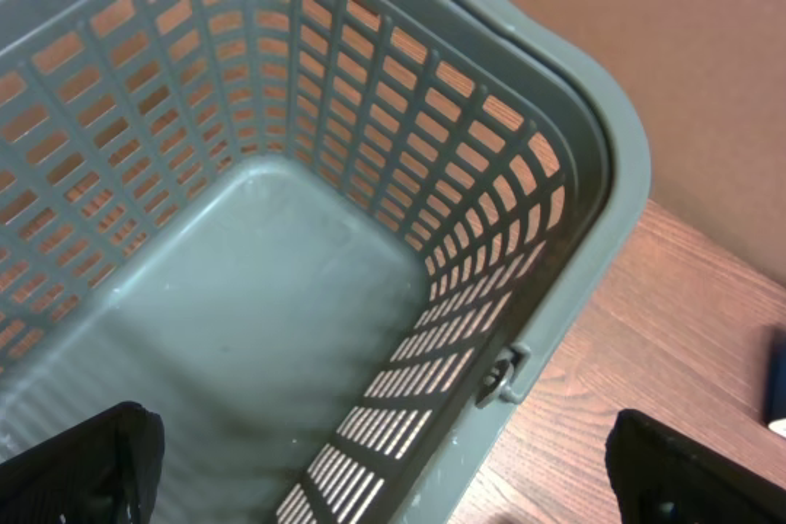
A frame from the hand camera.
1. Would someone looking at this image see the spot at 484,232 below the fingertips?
No.
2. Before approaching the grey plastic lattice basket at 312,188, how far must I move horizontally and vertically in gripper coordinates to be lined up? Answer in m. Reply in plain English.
To center the grey plastic lattice basket at 312,188 on the tool axis, the gripper moves 0.069 m to the left and 0.071 m down.
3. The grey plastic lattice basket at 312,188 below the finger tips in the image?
No.
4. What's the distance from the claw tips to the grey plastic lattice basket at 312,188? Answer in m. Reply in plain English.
The gap between the jaw tips and the grey plastic lattice basket at 312,188 is about 0.405 m.
